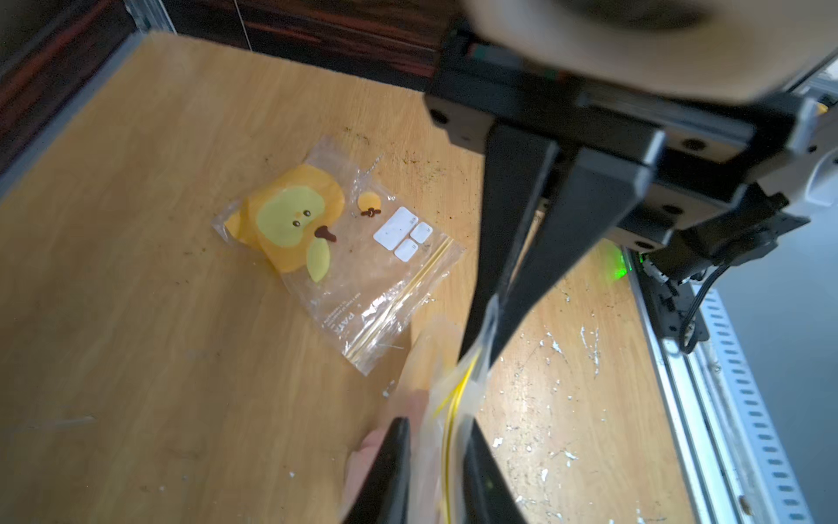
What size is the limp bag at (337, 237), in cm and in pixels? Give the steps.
Actual size ≈ 20.4 cm
Opposite edges: (276, 178), (413, 311)
Size in pixels = √((413 - 276)² + (311 - 178)²) = 191 px
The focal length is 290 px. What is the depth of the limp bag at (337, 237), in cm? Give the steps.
Distance = focal length × actual size / size in pixels = 290 × 20.4 / 191 = 31.0 cm
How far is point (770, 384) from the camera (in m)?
0.360
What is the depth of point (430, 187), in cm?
39.4
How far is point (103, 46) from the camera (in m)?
0.388
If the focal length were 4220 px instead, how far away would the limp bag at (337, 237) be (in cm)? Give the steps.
Distance = focal length × actual size / size in pixels = 4220 × 20.4 / 191 = 450.7 cm
